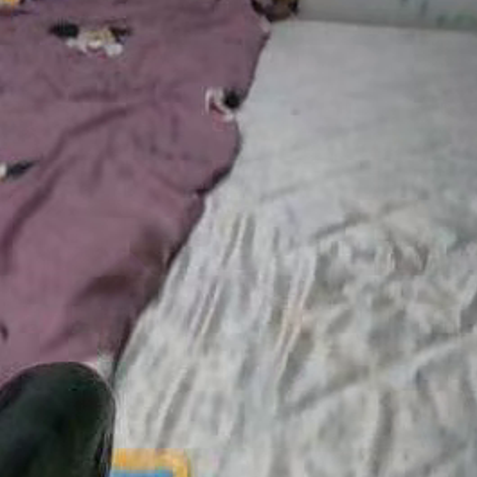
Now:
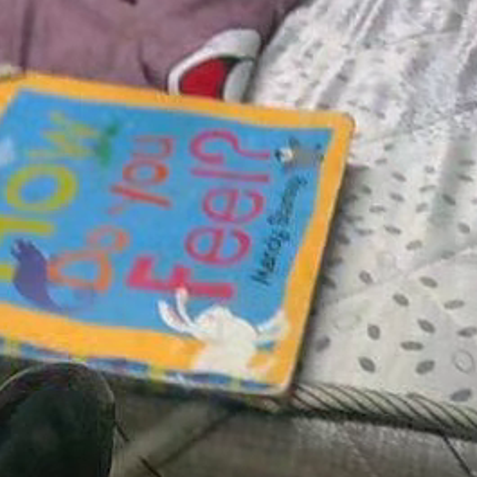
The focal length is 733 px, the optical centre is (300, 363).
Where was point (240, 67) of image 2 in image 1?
hidden
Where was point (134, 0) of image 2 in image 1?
[3, 327]
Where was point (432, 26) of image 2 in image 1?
[259, 324]
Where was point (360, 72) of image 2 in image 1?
[200, 380]
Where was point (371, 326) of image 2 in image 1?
out of view
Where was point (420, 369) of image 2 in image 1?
out of view
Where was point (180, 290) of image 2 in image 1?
out of view
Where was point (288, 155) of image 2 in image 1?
out of view
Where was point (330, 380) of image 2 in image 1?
out of view
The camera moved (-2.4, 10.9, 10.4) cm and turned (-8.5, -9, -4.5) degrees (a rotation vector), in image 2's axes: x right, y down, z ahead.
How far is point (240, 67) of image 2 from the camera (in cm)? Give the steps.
In image 1: hidden, so can't triangulate
Depth by eye ≈ 42.1 cm
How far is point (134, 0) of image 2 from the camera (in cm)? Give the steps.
In image 1: (3, 327)
Lens distortion: small
Without the rotation = (3, 327) rotated by (8.5, 9, 4.5) degrees = (133, 202)
Parallax in y = 202 - 0 = 202 px
Pixels from centre = 202 - 363 = -161 px
Depth = (focal length · move down - pixels from centre · move ahead) / parallax = (733 · 10.9 - (-161) · 10.4) / 202 = (7989.7 - (-1674.4)) / 202 = 9664.1 / 202 = 47.8 cm
